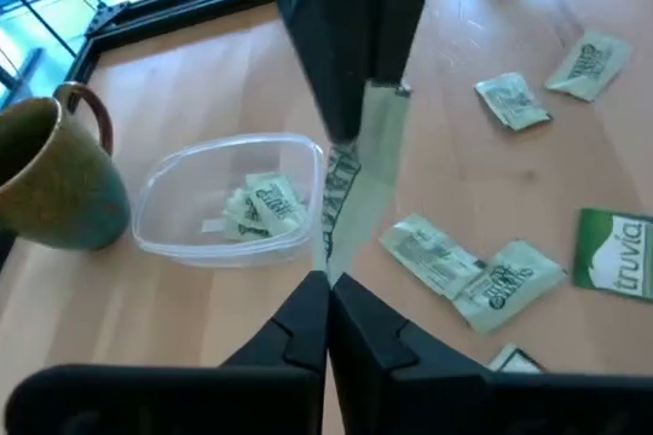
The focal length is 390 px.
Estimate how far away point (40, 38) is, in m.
2.88
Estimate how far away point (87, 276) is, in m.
0.35
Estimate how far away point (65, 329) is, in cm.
32.4
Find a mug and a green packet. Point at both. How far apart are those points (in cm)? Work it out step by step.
Mug: pixel (34, 179), depth: about 26.7 cm
Green packet: pixel (617, 245), depth: about 22.4 cm
Difference across the image: about 36.6 cm
Depth difference = 26.7 - 22.4 = 4.3 cm
Total distance = sqrt(difference across the image^2 + depth difference^2) = sqrt(36.6^2 + 4.3^2) = 36.9 cm
